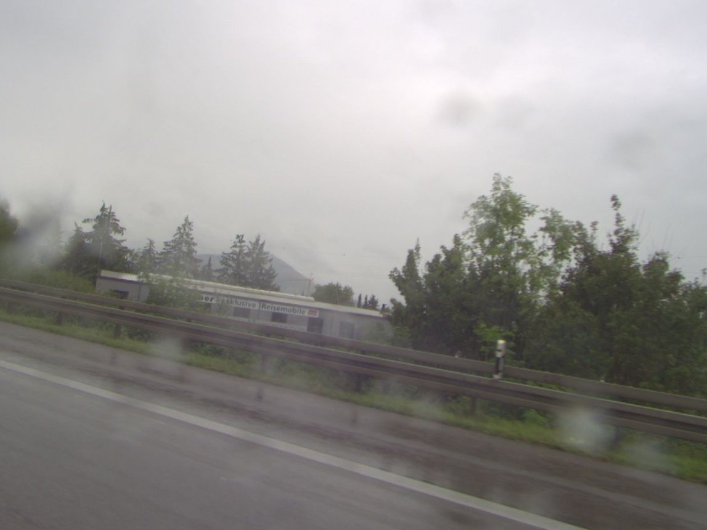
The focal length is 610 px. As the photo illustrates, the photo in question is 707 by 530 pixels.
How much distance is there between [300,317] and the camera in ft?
259

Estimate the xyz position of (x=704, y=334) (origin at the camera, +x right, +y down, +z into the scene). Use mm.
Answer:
(8729, 1693, 15733)

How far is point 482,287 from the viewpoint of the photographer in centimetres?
1780

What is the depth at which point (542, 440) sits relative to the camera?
8161 mm

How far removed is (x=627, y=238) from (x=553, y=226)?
176 centimetres

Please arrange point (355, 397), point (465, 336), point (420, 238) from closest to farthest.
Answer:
1. point (355, 397)
2. point (465, 336)
3. point (420, 238)

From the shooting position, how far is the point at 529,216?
17.2 meters

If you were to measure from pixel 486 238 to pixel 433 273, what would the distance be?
8.21 feet

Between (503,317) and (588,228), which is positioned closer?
(588,228)

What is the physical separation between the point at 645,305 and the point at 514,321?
5437 millimetres

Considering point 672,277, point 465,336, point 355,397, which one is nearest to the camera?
point 355,397

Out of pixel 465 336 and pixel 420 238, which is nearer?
pixel 465 336

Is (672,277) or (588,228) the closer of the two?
(672,277)

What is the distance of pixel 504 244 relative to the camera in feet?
58.1

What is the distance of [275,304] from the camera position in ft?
255

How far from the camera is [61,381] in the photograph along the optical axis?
7.50 metres

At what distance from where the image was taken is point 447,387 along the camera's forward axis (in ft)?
30.4

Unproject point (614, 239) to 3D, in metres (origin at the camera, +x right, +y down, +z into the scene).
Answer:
(6.40, -0.60, 15.46)

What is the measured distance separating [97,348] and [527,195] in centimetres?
1195

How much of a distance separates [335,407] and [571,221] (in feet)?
33.0

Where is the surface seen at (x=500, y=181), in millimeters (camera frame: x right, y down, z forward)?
(4270, -2337, 18221)

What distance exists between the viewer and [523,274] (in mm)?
15998

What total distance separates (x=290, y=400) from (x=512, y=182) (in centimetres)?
1163
